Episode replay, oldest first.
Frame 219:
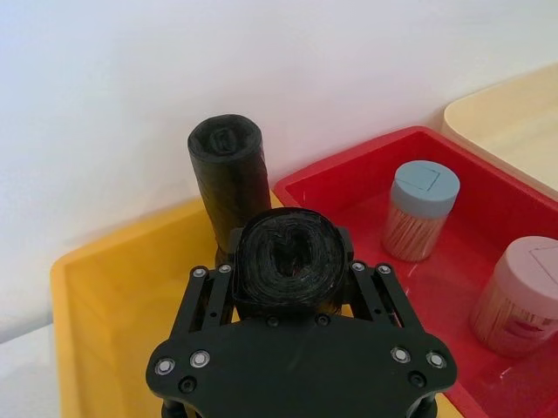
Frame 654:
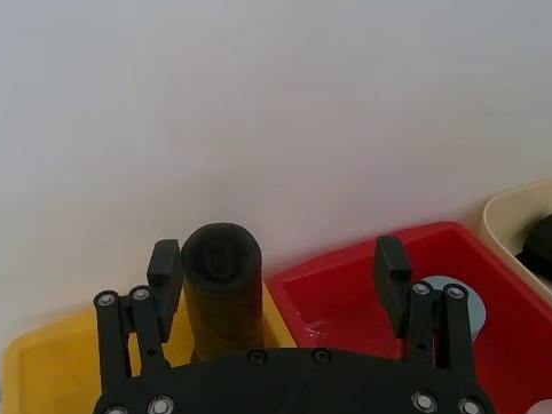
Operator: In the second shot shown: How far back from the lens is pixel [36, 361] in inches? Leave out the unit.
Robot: 11.8
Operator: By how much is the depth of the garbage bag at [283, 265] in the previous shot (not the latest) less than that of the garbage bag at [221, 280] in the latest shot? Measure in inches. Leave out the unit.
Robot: 2.7
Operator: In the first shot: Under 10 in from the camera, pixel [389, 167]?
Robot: Nope
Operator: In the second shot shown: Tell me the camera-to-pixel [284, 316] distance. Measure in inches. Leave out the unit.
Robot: 12.9
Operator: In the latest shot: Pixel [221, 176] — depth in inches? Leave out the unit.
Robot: 11.5
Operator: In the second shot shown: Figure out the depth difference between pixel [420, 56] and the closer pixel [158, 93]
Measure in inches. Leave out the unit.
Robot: 2.1
